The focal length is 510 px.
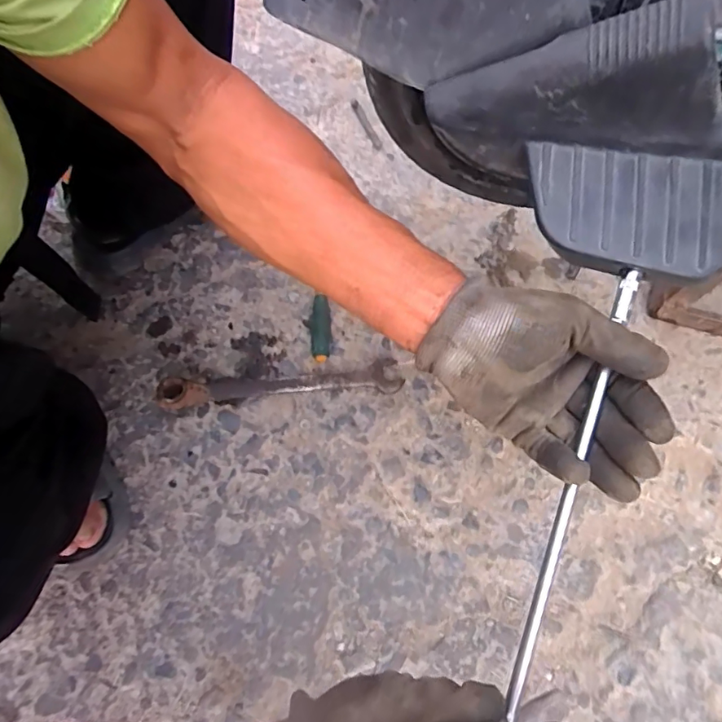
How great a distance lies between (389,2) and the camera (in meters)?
0.31

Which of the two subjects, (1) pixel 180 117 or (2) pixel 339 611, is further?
(2) pixel 339 611

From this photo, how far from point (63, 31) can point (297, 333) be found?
0.41 metres

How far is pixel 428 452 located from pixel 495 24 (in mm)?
410

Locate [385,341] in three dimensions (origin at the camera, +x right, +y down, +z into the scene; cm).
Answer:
(3.1, -2.5, 62.7)

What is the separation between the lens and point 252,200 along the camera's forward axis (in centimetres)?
34.2

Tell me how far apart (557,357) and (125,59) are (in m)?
0.30

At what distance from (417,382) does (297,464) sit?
169 millimetres

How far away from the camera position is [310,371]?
60.5 centimetres

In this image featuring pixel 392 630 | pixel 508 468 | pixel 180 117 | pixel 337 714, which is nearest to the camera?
pixel 337 714

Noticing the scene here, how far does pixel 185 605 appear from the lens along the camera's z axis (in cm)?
51.8

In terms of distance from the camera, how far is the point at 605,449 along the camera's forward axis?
30.4 centimetres

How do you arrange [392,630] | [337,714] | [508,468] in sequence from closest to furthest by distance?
[337,714], [392,630], [508,468]

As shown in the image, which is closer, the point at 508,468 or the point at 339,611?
the point at 339,611

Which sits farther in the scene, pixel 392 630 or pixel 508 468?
pixel 508 468

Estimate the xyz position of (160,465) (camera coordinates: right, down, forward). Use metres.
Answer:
(-0.225, 0.117, 0.567)

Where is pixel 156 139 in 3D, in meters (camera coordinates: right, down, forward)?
(-0.137, -0.148, 0.340)

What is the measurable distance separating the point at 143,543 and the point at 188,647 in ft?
0.37

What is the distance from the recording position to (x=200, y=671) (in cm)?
49.8

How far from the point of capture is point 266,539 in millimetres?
541

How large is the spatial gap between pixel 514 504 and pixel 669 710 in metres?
0.23

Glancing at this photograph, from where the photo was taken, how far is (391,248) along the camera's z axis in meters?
0.34

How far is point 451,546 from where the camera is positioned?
1.774 ft
